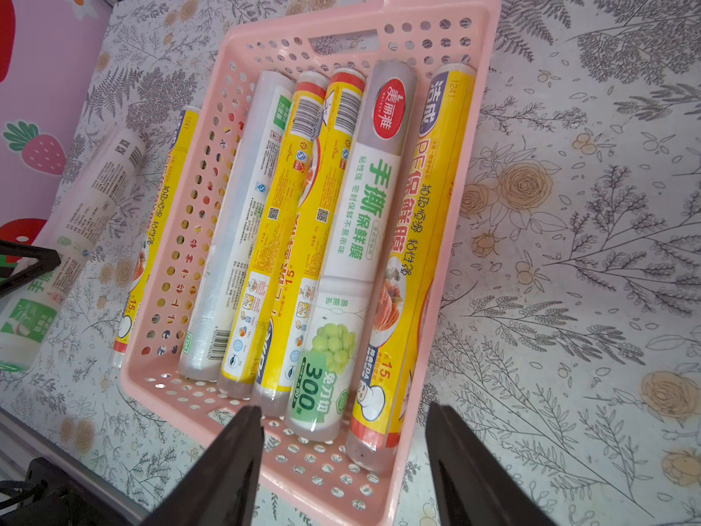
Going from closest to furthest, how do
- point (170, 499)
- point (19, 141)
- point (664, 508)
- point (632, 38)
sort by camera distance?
point (170, 499) → point (664, 508) → point (632, 38) → point (19, 141)

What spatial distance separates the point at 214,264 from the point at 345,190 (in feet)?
0.49

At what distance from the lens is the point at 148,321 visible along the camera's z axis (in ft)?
0.91

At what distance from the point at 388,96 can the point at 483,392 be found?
0.785 feet

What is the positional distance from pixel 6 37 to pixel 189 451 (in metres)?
0.68

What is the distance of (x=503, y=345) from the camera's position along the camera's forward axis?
0.24 m

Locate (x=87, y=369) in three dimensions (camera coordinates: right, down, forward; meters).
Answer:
(-0.370, 0.139, 0.403)

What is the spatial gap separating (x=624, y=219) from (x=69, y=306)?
0.68 metres

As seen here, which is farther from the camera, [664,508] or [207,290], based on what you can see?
[207,290]

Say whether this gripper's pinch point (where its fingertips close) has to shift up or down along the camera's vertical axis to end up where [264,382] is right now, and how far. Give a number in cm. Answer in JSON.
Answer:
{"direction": "down", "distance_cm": 4.7}

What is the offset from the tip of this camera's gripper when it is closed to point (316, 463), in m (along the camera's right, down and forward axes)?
(-0.022, 0.085, 0.117)

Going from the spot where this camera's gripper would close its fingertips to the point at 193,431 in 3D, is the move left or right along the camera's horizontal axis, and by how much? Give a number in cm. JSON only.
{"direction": "left", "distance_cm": 11.6}

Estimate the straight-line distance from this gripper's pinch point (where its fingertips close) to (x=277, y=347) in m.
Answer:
0.17

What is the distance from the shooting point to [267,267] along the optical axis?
0.28m

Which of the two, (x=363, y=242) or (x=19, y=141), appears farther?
(x=19, y=141)

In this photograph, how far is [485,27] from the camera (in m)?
0.21

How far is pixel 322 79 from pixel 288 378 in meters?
0.27

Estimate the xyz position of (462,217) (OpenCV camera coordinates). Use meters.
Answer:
(0.099, -0.038, 0.265)

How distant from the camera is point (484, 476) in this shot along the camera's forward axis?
66mm

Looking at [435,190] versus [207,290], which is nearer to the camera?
[435,190]

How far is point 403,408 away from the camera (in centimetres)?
22.5

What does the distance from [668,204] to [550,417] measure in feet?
0.54

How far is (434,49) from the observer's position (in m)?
0.24

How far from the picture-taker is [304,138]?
0.29 m

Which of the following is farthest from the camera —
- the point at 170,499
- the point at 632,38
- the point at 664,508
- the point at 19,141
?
the point at 19,141

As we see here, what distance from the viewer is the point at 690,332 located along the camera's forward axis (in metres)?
0.20

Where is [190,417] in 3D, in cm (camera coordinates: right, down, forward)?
(-12.5, 11.2, 22.7)
